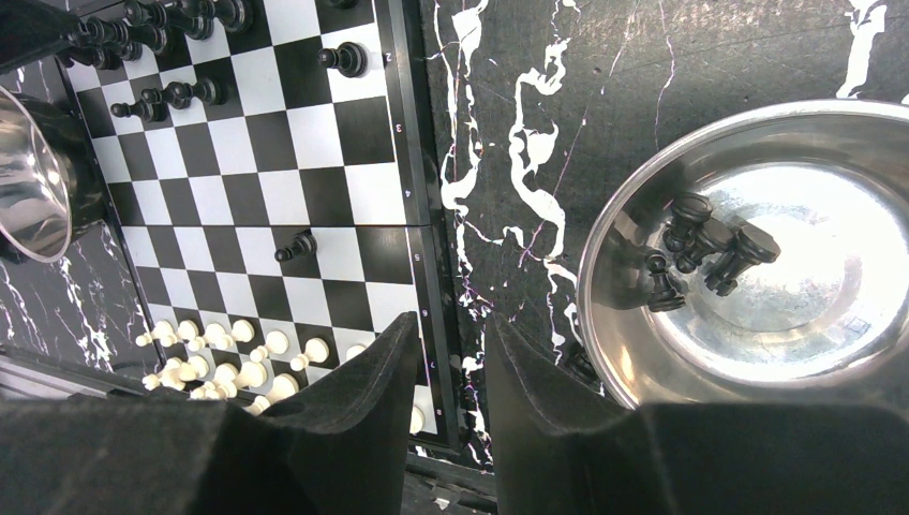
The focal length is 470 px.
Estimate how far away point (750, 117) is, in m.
0.143
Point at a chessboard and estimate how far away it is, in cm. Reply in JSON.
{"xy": [259, 166], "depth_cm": 26.7}
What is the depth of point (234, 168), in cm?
27.7
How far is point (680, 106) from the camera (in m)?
0.184
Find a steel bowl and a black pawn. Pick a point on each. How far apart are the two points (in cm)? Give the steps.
Steel bowl: at (51, 204), depth ≈ 39.6 cm
Black pawn: at (664, 300), depth ≈ 20.1 cm
Gap in the image plane ≈ 44.5 cm
Depth gap = 39.6 - 20.1 = 19.5 cm
Distance = √(gap in the image plane² + depth gap²) = √(44.5² + 19.5²) = 48.6 cm
